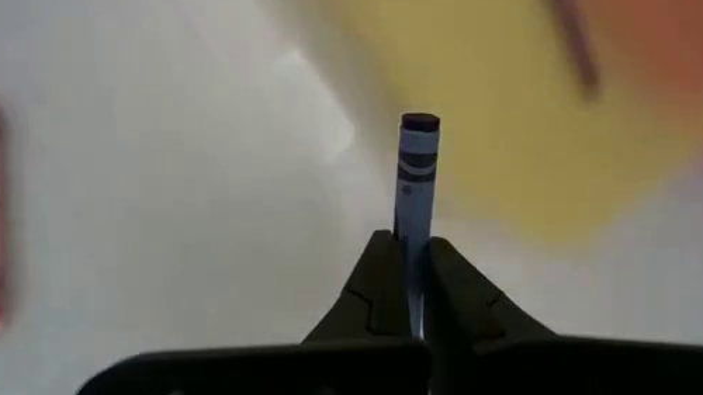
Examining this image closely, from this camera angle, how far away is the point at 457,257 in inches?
3.61

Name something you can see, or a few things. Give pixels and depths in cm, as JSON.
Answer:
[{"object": "blue crayon", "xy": [415, 180], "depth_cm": 9.4}]

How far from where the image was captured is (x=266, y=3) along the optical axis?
0.21m

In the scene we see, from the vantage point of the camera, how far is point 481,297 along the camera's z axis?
73 millimetres

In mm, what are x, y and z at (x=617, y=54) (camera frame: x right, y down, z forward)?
(139, -75, 230)

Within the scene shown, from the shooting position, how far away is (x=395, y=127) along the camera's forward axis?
218 mm

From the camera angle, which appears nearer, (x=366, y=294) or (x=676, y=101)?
(x=366, y=294)

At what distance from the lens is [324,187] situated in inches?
8.37

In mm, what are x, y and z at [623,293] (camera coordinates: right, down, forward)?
(138, 48, 227)

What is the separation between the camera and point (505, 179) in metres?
0.22

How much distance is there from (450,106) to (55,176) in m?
0.18

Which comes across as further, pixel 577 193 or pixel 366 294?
pixel 577 193

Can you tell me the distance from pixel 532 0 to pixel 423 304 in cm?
19.2

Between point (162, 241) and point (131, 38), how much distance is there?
0.09 metres

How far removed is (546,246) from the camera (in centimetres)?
22.4

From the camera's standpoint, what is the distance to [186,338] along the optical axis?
204 mm

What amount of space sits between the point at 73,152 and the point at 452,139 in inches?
6.77

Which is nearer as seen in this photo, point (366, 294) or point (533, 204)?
point (366, 294)
